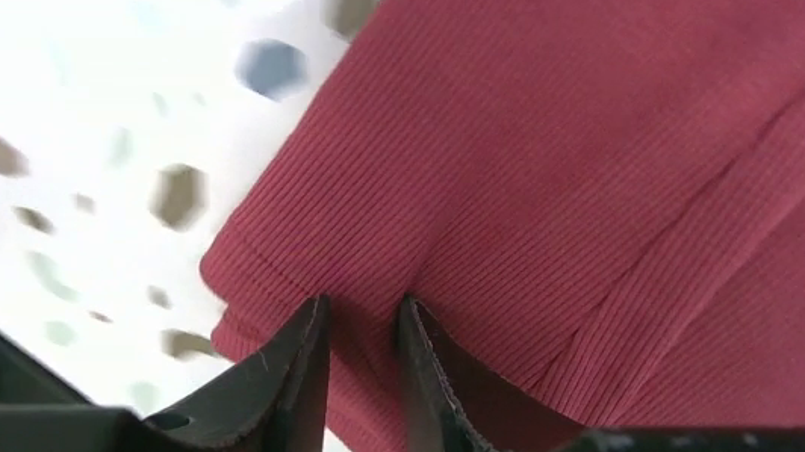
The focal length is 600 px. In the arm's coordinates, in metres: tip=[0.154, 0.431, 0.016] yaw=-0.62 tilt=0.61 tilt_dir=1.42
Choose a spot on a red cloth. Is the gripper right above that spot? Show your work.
Red cloth: pixel (572, 141)
Going straight down, the gripper lands at: (362, 312)
Error right in the picture ≈ 0.046 m
Error up in the picture ≈ 0.046 m
Picture right, in the arm's axes = (cos(yaw), sin(yaw)) = (cos(-0.62), sin(-0.62)) = (0.814, -0.581)
Picture up, in the arm's axes = (-sin(yaw), cos(yaw)) = (0.581, 0.814)
Move = error right × picture right + error up × picture up = 0.046 × (0.814, -0.581) + 0.046 × (0.581, 0.814) = (0.064, 0.011) m
Goal = tip + move = (0.154, 0.431) + (0.064, 0.011) = (0.218, 0.442) m
Distance to move = √(0.064² + 0.011²) = 0.065 m
Lined up (within 0.02 m)? 0.065 ≥ 0.02, so no
